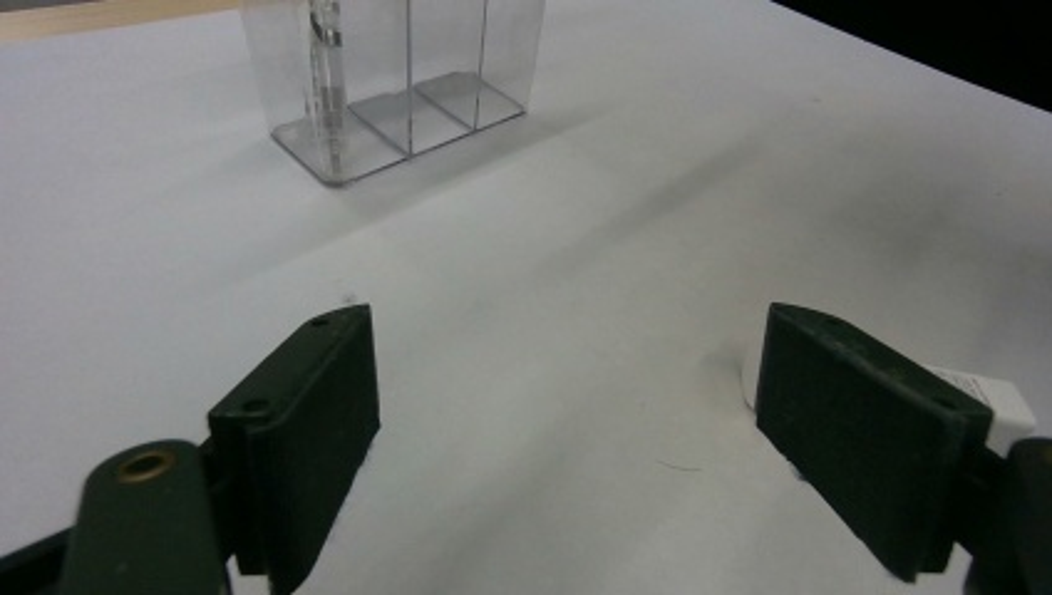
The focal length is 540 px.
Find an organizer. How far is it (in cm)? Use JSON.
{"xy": [388, 75], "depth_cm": 21.9}
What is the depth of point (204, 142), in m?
0.25
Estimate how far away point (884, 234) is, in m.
0.27
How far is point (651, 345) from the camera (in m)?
0.20
